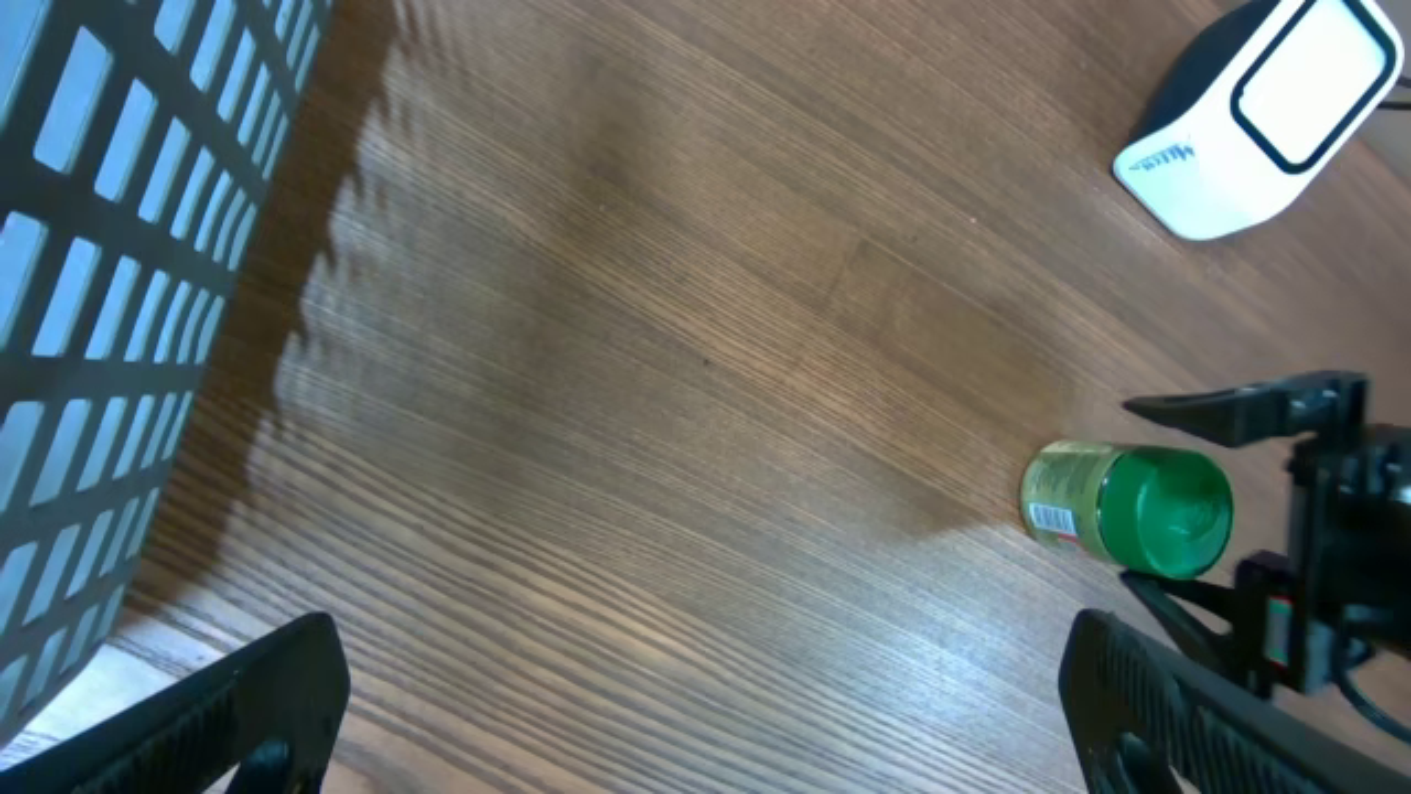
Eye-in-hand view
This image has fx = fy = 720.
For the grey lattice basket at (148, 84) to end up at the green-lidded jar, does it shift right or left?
right
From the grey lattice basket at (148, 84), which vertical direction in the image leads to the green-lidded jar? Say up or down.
down
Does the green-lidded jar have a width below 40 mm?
no
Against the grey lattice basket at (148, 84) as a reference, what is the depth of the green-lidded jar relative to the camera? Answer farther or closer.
farther
